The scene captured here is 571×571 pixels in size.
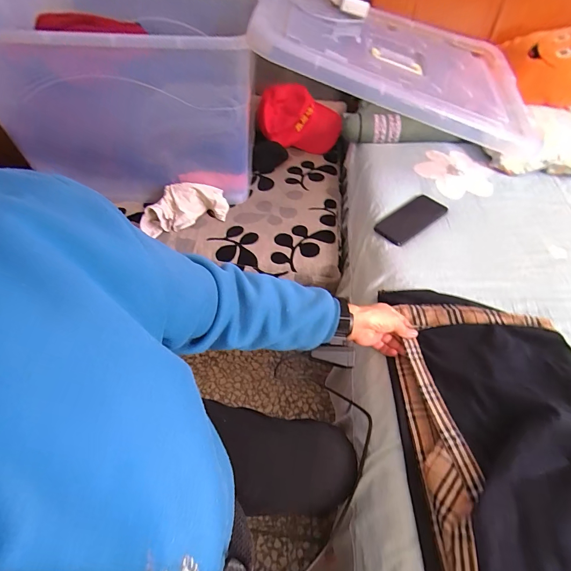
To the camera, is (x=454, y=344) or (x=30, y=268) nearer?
(x=30, y=268)

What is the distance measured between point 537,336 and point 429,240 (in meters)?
0.268

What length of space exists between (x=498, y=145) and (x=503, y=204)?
147mm

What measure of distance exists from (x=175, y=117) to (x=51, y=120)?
289 millimetres

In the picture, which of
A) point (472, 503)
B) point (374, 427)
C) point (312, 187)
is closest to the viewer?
point (472, 503)

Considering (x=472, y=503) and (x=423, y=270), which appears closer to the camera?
(x=472, y=503)

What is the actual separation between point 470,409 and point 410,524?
168 millimetres

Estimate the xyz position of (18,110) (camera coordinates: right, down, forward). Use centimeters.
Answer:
(-58.6, -38.3, 74.1)

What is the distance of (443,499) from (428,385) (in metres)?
0.149

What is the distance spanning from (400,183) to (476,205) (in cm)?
18.0

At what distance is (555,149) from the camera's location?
2.745 feet

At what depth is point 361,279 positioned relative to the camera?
0.733m

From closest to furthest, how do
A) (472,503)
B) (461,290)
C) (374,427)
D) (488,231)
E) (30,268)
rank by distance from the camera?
(30,268), (472,503), (374,427), (461,290), (488,231)

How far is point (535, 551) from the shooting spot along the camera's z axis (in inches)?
13.87

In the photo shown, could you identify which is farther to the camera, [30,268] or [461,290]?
[461,290]

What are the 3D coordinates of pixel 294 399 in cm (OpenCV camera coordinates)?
(2.8, 34.6, 101.8)

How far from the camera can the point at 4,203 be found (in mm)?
185

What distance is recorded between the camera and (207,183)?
0.881 meters

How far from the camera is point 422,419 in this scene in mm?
488

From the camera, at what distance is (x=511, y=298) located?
0.631m

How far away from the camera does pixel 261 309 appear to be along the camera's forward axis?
441mm

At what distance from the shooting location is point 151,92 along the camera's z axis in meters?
0.701

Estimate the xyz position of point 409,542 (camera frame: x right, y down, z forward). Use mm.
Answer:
(150, 309, 404)
